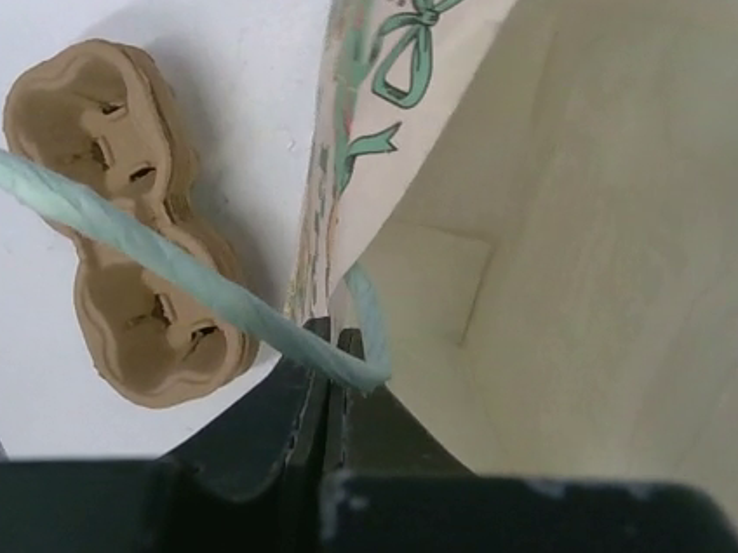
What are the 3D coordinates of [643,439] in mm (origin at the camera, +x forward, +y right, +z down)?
(387, 154, 91)

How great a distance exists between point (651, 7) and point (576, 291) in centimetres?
15.6

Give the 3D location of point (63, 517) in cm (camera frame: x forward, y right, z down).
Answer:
(3.2, -1.4, 1.1)

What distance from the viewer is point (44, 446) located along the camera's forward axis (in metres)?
0.546

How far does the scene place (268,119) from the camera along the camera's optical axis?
423 millimetres

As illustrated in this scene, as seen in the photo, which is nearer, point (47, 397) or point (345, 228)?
point (345, 228)

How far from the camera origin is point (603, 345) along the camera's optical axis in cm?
39.0

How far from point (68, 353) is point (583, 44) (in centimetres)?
41.7

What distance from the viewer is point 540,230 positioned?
1.286 feet

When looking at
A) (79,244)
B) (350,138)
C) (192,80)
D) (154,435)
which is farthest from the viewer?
(154,435)

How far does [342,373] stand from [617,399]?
1.050ft

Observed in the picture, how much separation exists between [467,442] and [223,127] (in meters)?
0.247

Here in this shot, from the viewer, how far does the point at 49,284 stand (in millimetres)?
506

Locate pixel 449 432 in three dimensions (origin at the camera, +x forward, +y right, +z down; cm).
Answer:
(40.7, 4.8, 9.2)

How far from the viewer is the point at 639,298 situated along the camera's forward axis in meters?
0.379

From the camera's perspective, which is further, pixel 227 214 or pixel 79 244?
pixel 227 214

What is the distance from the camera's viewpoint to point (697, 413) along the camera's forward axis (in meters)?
0.375

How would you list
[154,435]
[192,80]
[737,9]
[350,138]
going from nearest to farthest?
[350,138], [737,9], [192,80], [154,435]

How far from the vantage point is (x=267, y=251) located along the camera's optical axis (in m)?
0.445

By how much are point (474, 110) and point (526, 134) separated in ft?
0.113

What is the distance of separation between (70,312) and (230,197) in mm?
166

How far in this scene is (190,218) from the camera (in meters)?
0.401

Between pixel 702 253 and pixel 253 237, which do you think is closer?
pixel 702 253
